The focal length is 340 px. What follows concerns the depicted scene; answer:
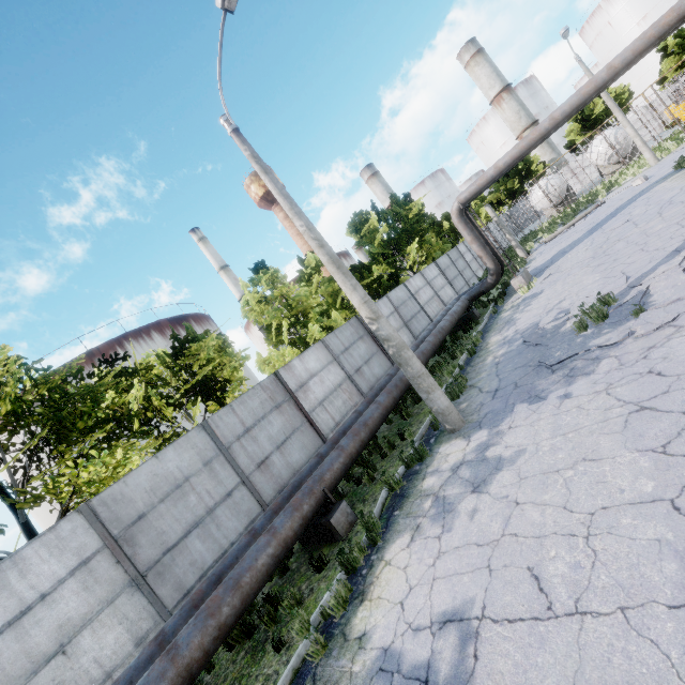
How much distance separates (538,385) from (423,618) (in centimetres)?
499

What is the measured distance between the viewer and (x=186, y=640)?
4.75m

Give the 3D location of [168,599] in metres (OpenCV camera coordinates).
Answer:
(-3.59, 5.31, 7.06)

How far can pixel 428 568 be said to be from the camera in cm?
473

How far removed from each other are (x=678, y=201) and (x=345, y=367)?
1320 centimetres

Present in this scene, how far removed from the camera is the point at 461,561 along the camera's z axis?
4.46 meters

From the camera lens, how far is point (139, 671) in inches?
195

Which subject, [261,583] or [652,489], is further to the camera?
[261,583]

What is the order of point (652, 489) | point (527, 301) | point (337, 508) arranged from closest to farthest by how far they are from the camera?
point (652, 489)
point (337, 508)
point (527, 301)

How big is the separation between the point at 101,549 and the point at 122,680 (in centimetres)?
265

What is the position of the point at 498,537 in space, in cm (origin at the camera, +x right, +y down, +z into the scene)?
(200, 251, 441)

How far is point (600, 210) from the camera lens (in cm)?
2103

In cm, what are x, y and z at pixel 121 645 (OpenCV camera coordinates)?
(-412, 565, 638)

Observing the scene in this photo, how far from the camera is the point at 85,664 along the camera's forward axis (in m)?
6.01

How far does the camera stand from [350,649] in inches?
174

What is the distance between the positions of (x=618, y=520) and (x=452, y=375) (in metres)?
7.18

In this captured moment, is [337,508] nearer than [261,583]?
No

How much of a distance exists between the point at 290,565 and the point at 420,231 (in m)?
23.6

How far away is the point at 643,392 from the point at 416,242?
22.8 metres

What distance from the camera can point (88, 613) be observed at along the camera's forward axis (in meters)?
6.31

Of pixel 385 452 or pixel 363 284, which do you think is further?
pixel 363 284

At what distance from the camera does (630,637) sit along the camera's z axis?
8.86 feet

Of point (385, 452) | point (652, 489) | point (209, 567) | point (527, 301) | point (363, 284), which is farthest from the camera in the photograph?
point (363, 284)
